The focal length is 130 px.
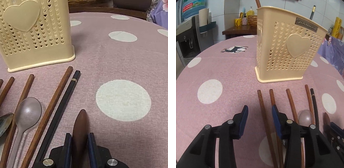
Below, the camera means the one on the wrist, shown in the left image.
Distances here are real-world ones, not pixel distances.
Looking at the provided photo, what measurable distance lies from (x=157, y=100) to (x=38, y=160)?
0.16 meters

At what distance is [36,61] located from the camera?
8.92 inches

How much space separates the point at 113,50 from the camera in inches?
9.91

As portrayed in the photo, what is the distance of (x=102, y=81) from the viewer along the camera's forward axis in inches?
7.36

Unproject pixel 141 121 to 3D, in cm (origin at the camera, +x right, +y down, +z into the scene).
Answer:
(6.6, 4.1, 13.5)

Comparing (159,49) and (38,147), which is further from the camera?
(159,49)

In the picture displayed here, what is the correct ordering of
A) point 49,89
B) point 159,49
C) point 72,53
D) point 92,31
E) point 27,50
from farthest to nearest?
1. point 92,31
2. point 159,49
3. point 72,53
4. point 27,50
5. point 49,89

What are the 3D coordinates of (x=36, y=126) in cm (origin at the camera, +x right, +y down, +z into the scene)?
(-5.4, 4.8, 14.0)

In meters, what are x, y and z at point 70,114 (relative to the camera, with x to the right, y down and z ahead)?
(-0.016, 0.035, 0.150)

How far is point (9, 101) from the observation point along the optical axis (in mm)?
173

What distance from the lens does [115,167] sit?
6.7 cm

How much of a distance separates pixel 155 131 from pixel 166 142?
0.71 inches

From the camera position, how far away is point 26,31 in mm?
183

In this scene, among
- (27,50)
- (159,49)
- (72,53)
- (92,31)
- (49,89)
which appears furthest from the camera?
(92,31)

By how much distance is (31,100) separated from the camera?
151mm

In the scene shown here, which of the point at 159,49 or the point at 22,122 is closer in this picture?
the point at 22,122

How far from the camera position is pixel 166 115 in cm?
13.8

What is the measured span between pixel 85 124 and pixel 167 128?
0.313 ft

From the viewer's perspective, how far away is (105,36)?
0.31 meters

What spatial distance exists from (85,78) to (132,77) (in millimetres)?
70

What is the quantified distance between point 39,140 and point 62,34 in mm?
158

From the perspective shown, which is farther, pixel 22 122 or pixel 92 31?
pixel 92 31

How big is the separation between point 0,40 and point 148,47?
0.29m
